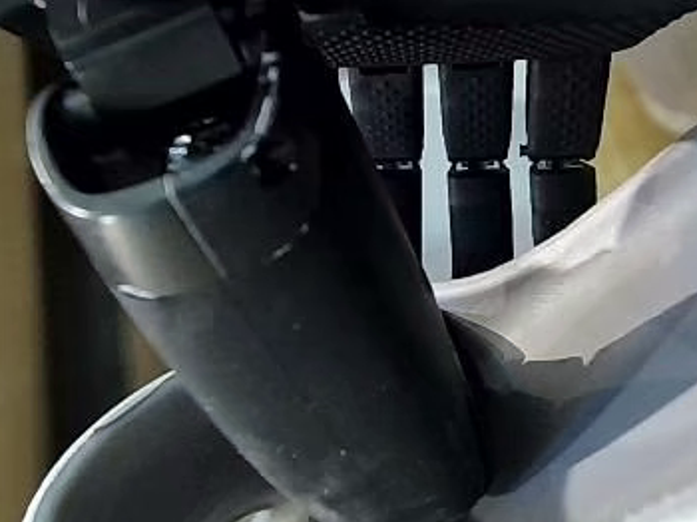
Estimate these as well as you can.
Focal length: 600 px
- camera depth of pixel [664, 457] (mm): 84
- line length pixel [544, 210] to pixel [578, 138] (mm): 18
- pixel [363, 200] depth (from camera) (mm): 63
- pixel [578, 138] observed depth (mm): 132
